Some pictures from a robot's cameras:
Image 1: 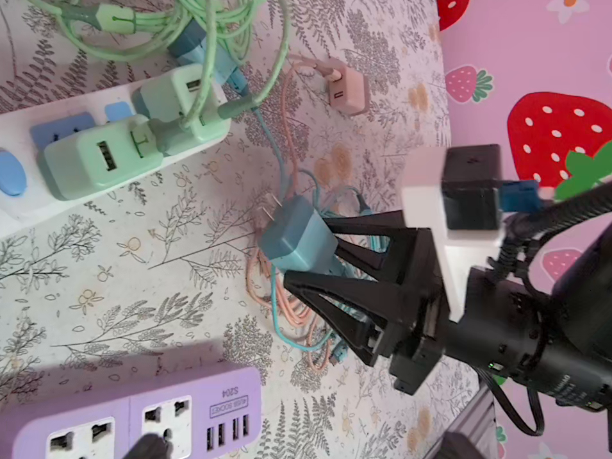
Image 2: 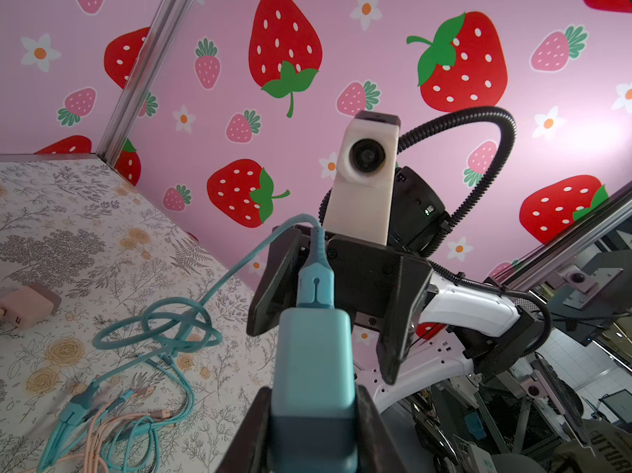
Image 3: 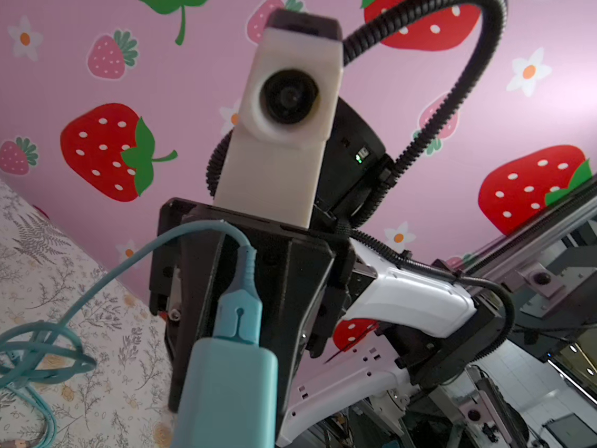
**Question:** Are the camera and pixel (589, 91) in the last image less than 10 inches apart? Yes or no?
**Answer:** no

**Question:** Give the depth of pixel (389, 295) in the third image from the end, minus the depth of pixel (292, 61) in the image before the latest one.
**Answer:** -13 inches

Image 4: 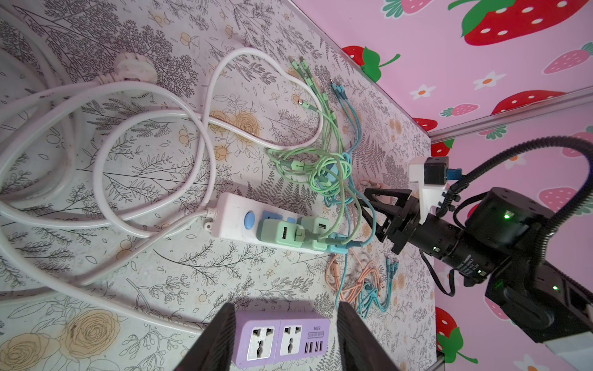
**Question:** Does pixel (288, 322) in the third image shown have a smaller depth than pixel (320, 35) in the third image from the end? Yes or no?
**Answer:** yes

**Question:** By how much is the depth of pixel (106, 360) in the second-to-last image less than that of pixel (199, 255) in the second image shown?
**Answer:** 7 inches

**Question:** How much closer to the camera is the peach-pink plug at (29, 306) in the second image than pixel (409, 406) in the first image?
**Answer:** 8 inches

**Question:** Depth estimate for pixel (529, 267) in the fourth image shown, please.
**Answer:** 9 inches

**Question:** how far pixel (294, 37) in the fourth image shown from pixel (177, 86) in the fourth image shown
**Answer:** 9 inches

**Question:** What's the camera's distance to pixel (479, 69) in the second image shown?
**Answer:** 22 inches

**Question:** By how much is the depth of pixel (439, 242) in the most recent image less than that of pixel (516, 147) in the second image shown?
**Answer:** 11 inches

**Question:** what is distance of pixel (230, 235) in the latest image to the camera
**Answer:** 9 inches

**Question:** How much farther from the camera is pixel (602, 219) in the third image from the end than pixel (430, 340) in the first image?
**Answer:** 13 inches

